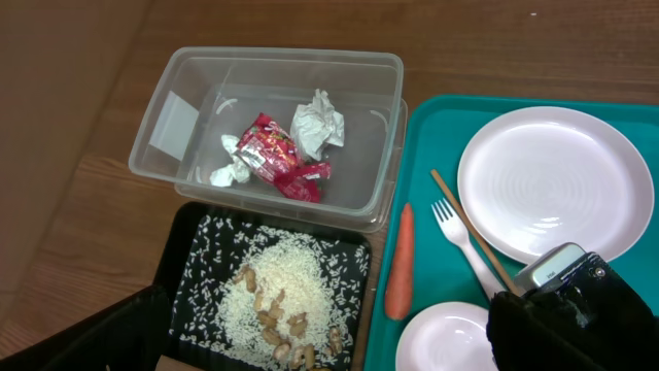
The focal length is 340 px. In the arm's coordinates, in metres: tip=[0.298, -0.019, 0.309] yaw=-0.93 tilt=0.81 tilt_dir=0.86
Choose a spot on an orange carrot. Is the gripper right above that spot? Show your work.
Orange carrot: at (399, 293)
Spot straight below the gripper: (388, 303)
Offset right in the picture ≈ 0.011 m
Offset up in the picture ≈ 0.010 m
Picture right, in the arm's axes = (cos(yaw), sin(yaw)) = (cos(-0.93), sin(-0.93)) = (0.598, -0.802)
Picture up, in the arm's axes = (-sin(yaw), cos(yaw)) = (0.802, 0.598)
Move = offset right × picture right + offset up × picture up = 0.011 × (0.598, -0.802) + 0.010 × (0.802, 0.598) = (0.015, -0.003) m
New position = tip + move = (0.298, -0.019) + (0.015, -0.003) = (0.313, -0.022) m
Distance to move = √(0.015² + (-0.003)²) = 0.015 m
Lined up (within 0.02 m)? 0.015 < 0.02, so yes
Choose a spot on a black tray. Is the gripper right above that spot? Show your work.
Black tray: at (183, 350)
Spot straight below the gripper: (388, 303)
Offset right in the picture ≈ -0.265 m
Offset up in the picture ≈ -0.061 m
Picture right, in the arm's axes = (cos(yaw), sin(yaw)) = (cos(-0.93), sin(-0.93)) = (0.598, -0.802)
Picture up, in the arm's axes = (-sin(yaw), cos(yaw)) = (0.802, 0.598)
Move = offset right × picture right + offset up × picture up = -0.265 × (0.598, -0.802) + (-0.061) × (0.802, 0.598) = (-0.207, 0.176) m
New position = tip + move = (0.298, -0.019) + (-0.207, 0.176) = (0.091, 0.157) m
Distance to move = √((-0.207)² + 0.176²) = 0.272 m
Lined up (within 0.02 m)? 0.272 ≥ 0.02, so no
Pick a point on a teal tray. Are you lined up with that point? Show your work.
Teal tray: at (449, 117)
Spot straight below the gripper: (388, 303)
Offset right in the picture ≈ 0.087 m
Offset up in the picture ≈ 0.226 m
Picture right, in the arm's axes = (cos(yaw), sin(yaw)) = (cos(-0.93), sin(-0.93)) = (0.598, -0.802)
Picture up, in the arm's axes = (-sin(yaw), cos(yaw)) = (0.802, 0.598)
Move = offset right × picture right + offset up × picture up = 0.087 × (0.598, -0.802) + 0.226 × (0.802, 0.598) = (0.233, 0.065) m
New position = tip + move = (0.298, -0.019) + (0.233, 0.065) = (0.531, 0.046) m
Distance to move = √(0.233² + 0.065²) = 0.242 m
Lined up (within 0.02 m)? 0.242 ≥ 0.02, so no
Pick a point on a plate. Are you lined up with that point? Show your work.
Plate: at (554, 179)
Spot straight below the gripper: (388, 303)
Offset right in the picture ≈ 0.191 m
Offset up in the picture ≈ 0.132 m
Picture right, in the arm's axes = (cos(yaw), sin(yaw)) = (cos(-0.93), sin(-0.93)) = (0.598, -0.802)
Picture up, in the arm's axes = (-sin(yaw), cos(yaw)) = (0.802, 0.598)
Move = offset right × picture right + offset up × picture up = 0.191 × (0.598, -0.802) + 0.132 × (0.802, 0.598) = (0.220, -0.074) m
New position = tip + move = (0.298, -0.019) + (0.220, -0.074) = (0.518, -0.093) m
Distance to move = √(0.220² + (-0.074)²) = 0.232 m
Lined up (within 0.02 m)? 0.232 ≥ 0.02, so no
